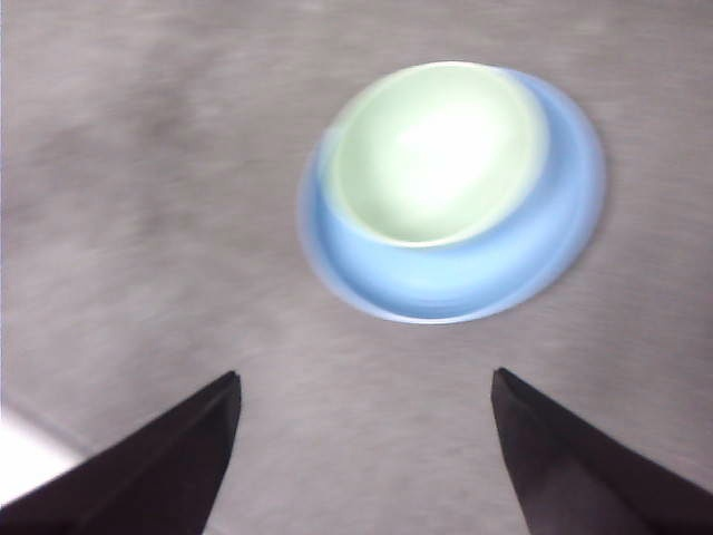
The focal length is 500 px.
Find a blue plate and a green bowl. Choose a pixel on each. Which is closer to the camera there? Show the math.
Blue plate: at (476, 278), depth ≈ 34.3 cm
Green bowl: at (441, 145), depth ≈ 38.8 cm
Compare the depths: 34.3 < 38.8
Answer: blue plate
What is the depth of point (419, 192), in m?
0.380
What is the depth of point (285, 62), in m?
0.466
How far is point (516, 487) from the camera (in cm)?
10.8
